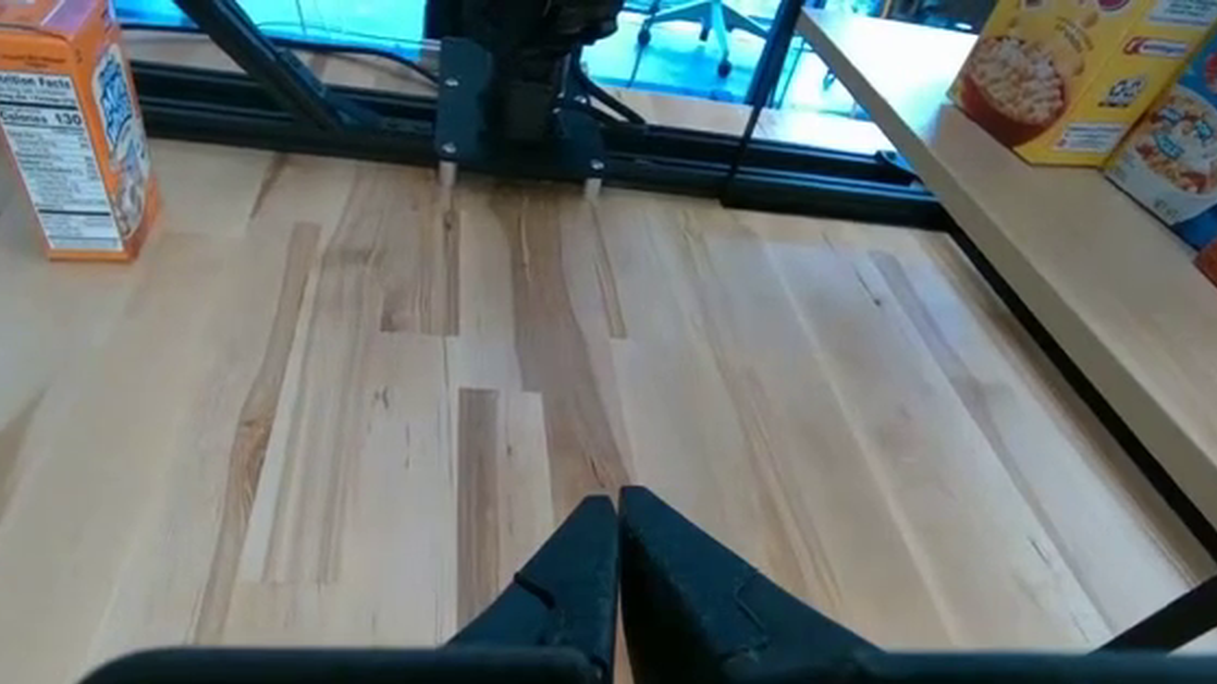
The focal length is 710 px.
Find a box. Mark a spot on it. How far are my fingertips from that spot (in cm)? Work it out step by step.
Where the fingertips would meet: at (621, 510), depth ≈ 10.9 cm
Box: at (44, 51), depth ≈ 31.1 cm
Forward = object depth - fingertip depth = 31.1 - 10.9 = 20.2 cm
Right of the fingertips ≈ -23.7 cm
Down from the fingertips ≈ -16.9 cm
Distance = √(forward² + right² + down²) = √(20.2² + (-23.7)² + (-16.9)²) = 35.4 cm
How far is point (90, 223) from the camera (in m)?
0.373
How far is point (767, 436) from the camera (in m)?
0.388
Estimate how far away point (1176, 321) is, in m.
0.253
